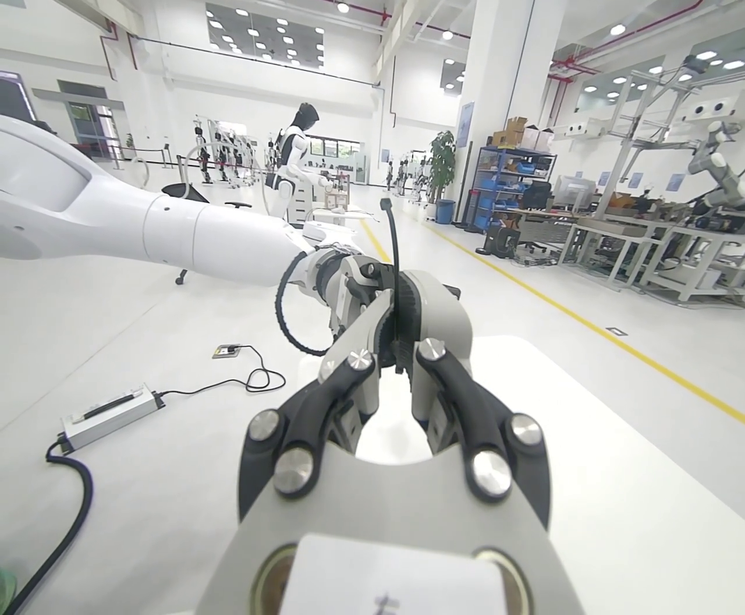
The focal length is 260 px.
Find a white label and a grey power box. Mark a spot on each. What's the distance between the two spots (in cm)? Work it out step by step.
White label: pixel (337, 575), depth ≈ 4.3 cm
Grey power box: pixel (141, 400), depth ≈ 109.8 cm
Difference in the image plane ≈ 114.9 cm
Depth difference = 109.8 - 4.3 = 105.5 cm
Straight-line distance = sqrt(difference in the image plane^2 + depth difference^2) = sqrt(114.9^2 + 105.5^2) = 156.0 cm
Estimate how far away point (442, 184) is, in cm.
569.8
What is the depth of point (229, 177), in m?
5.718
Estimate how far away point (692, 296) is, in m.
3.180
